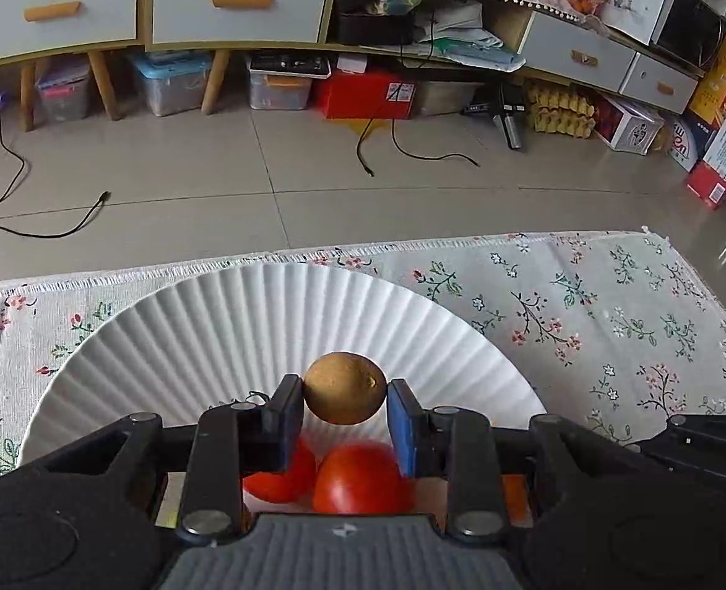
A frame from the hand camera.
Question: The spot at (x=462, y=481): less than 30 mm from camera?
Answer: no

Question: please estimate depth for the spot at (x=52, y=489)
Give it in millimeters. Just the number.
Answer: 57

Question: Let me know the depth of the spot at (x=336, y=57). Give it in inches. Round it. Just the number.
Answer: 39

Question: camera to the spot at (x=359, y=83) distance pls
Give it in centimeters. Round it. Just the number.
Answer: 101

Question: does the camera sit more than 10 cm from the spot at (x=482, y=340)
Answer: yes

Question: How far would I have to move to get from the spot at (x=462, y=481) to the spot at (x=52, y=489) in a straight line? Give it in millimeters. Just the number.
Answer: 69

